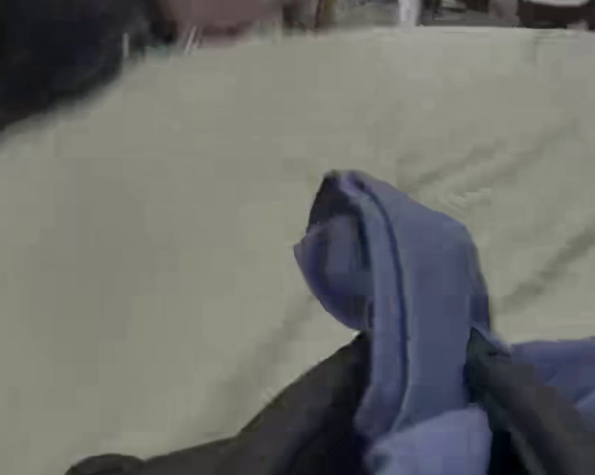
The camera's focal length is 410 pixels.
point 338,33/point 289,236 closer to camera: point 289,236
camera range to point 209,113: 591 millimeters
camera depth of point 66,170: 536 millimeters
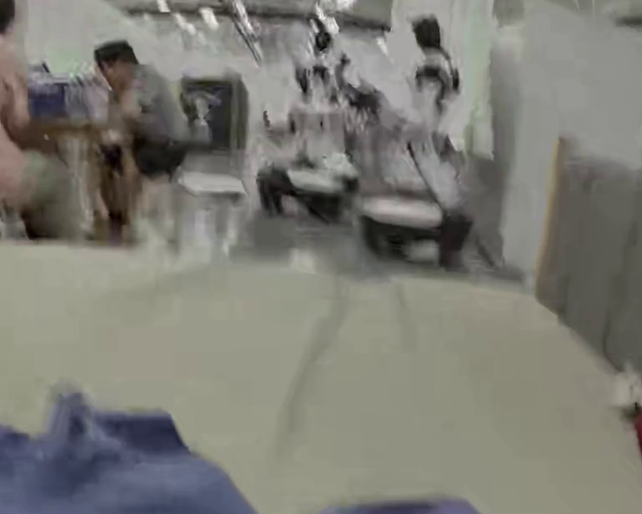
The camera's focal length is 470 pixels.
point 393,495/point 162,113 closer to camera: point 393,495
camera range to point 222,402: 520 millimeters
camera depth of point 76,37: 6199 millimeters
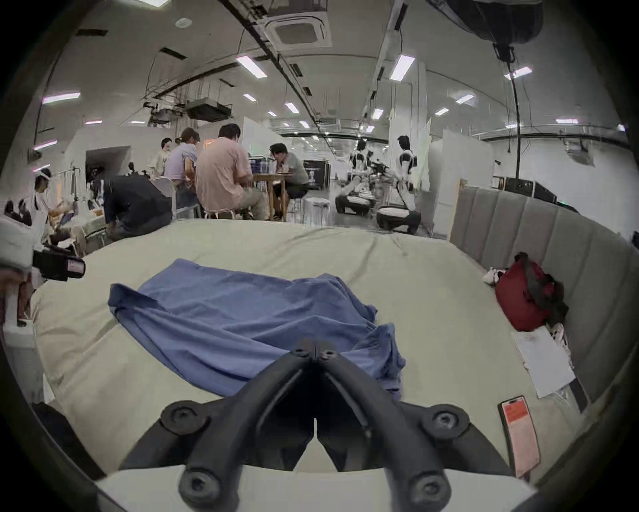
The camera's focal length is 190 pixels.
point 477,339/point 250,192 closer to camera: point 477,339
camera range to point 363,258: 649 millimeters
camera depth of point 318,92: 5581 millimeters
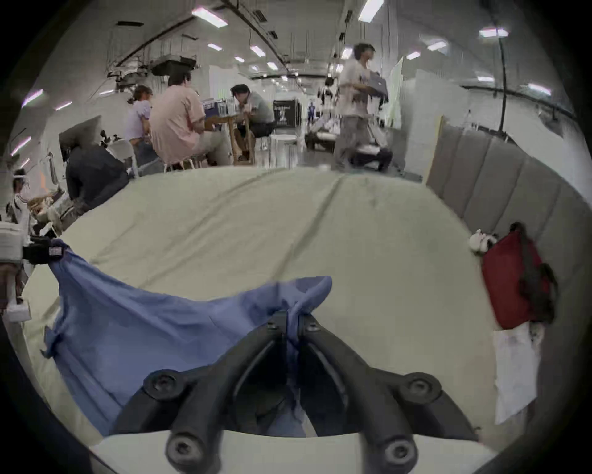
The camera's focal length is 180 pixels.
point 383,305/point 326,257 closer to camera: point 383,305
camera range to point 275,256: 333 millimeters
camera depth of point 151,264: 292 millimeters
